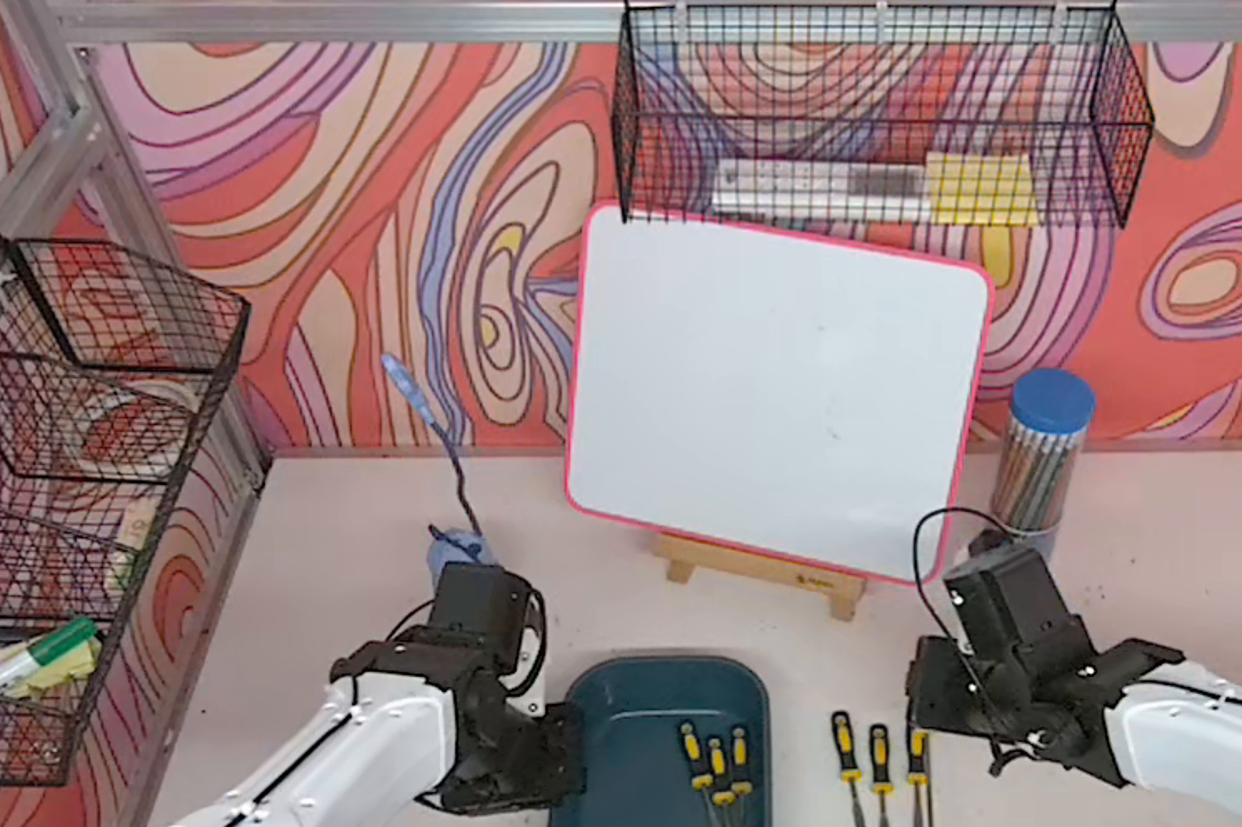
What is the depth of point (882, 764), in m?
0.990
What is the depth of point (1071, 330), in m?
1.166
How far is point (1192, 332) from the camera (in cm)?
116.2
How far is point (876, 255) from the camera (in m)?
0.962
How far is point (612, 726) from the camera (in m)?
1.009
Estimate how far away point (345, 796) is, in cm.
55.4
